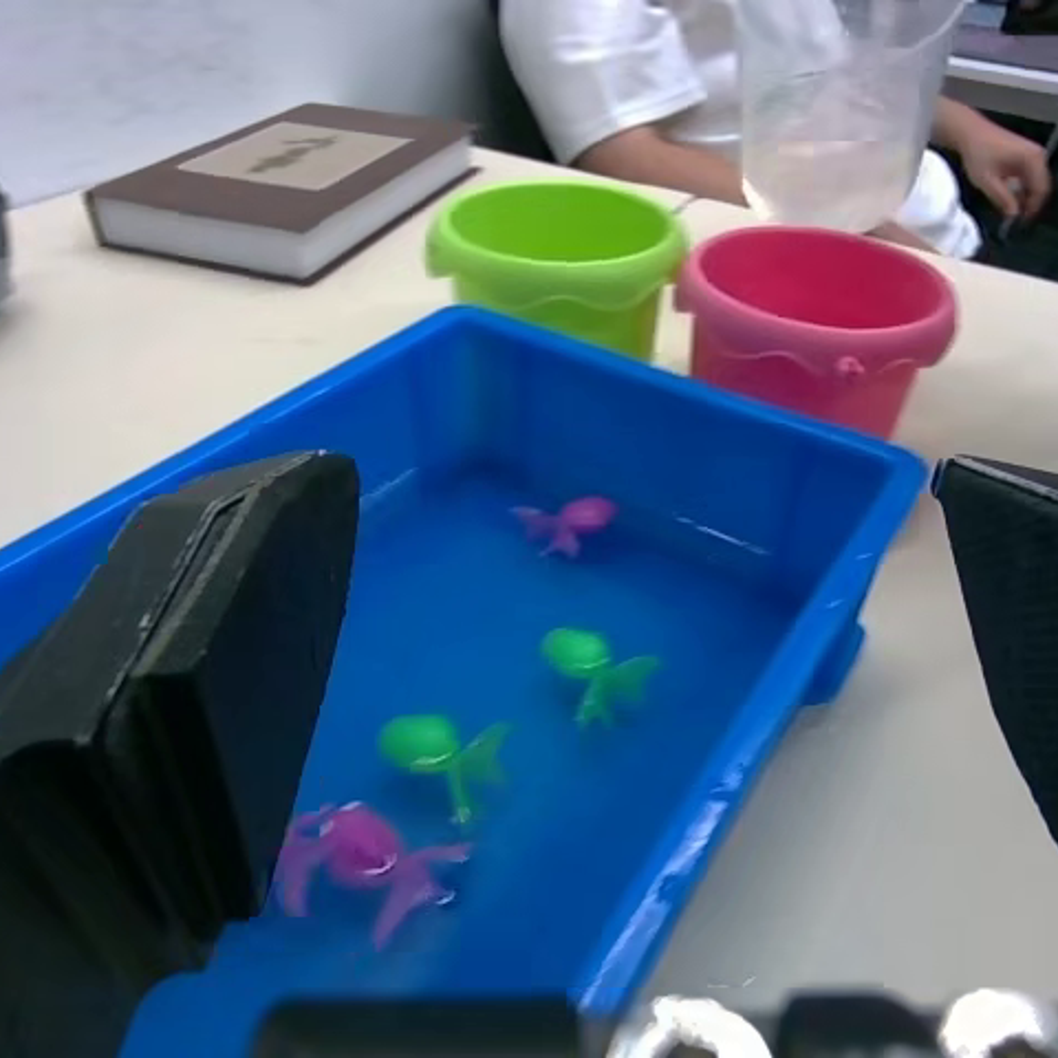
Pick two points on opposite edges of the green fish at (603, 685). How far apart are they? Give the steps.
Actual size ≈ 3.2 cm
Endpoints: (552, 665), (640, 700)
Size in the image = √((640 − 552)² + (700 − 665)²) = 95 px
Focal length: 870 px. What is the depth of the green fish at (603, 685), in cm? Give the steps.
Distance from the camera = focal length × actual size ÷ size in the image = 870 × 3.2 ÷ 95 = 29.3 cm
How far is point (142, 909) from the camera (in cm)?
6.3
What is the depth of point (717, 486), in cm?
31.2
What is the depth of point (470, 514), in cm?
36.1
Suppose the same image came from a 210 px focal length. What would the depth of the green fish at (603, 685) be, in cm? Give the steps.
Distance from the camera = focal length × actual size ÷ size in the image = 210 × 3.2 ÷ 95 = 7.1 cm
